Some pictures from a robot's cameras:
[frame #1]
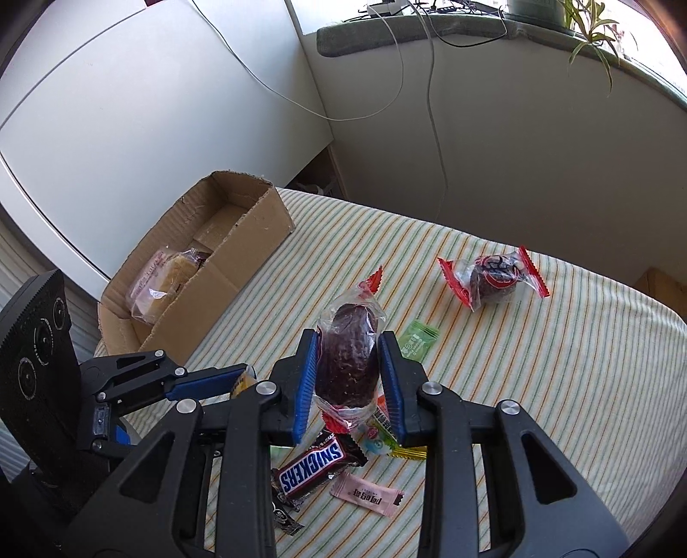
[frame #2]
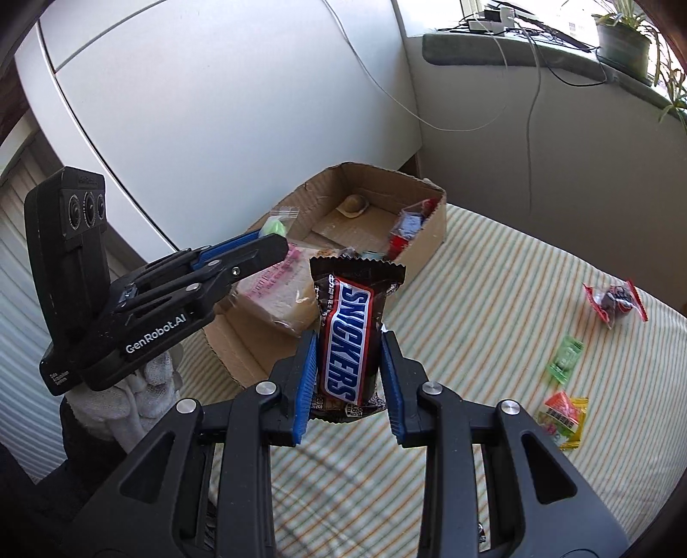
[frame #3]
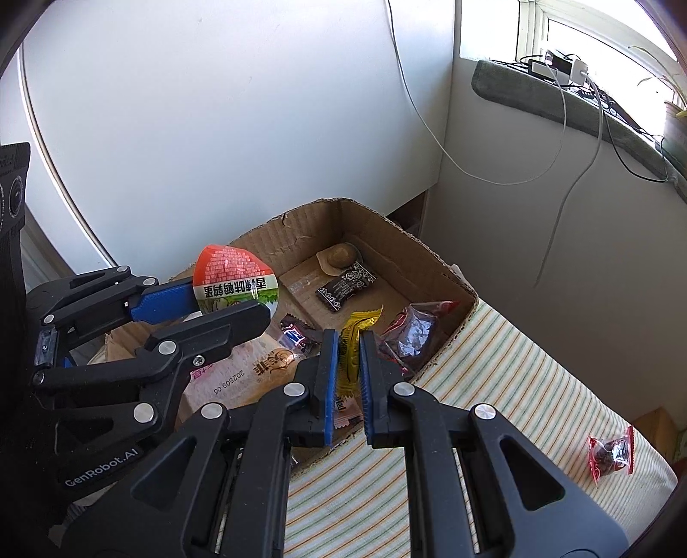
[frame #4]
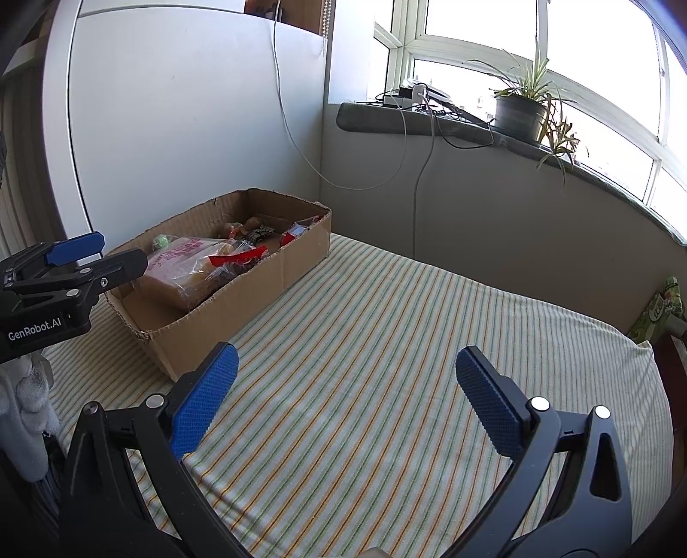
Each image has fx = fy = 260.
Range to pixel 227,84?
34.5 cm
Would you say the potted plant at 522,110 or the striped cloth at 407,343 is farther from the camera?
The potted plant
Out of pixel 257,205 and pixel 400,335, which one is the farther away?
Pixel 257,205
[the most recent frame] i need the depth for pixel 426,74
103.8 cm
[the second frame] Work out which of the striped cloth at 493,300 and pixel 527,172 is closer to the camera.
The striped cloth at 493,300
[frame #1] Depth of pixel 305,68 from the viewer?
49.2 cm
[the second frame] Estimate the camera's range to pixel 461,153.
57.7 cm
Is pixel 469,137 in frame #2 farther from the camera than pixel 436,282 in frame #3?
Yes
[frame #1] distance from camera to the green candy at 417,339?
18.9 cm
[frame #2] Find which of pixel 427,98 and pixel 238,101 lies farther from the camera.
Pixel 427,98
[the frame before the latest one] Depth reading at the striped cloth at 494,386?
17.6 cm
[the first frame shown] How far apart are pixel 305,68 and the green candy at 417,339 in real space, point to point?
62.9 cm
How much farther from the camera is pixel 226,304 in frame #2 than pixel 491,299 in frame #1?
12.1 cm
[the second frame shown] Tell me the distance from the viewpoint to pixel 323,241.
33.1 cm
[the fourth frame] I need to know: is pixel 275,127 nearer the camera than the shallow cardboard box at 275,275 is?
No
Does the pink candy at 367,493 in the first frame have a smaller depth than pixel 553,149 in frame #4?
Yes
